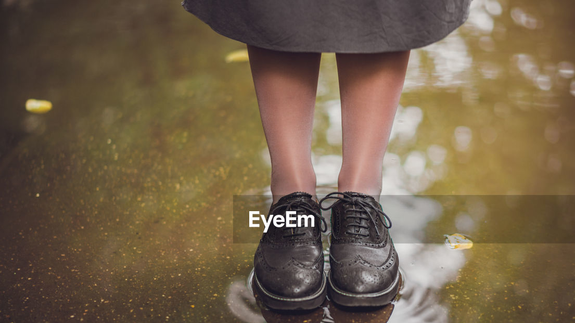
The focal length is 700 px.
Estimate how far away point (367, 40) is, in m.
0.92
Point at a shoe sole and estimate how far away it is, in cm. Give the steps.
Position in the image: (288, 301)
Endpoints: (254, 294), (325, 299)
Size in the image = √((325 - 254)² + (299 - 294)²) = 71 px
Actual size ≈ 9.9 cm
Depth = focal length × actual size / size in the image = 700 × 9.9 / 71 = 97.6 cm
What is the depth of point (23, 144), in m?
1.36
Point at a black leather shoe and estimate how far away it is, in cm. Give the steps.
Position in the image: (291, 258)
Endpoints: (285, 309), (299, 192)
Size in the image = √((299 - 285)² + (309 - 192)²) = 118 px
Actual size ≈ 16.7 cm
Depth = focal length × actual size / size in the image = 700 × 16.7 / 118 = 99.1 cm
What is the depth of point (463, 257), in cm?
111.0
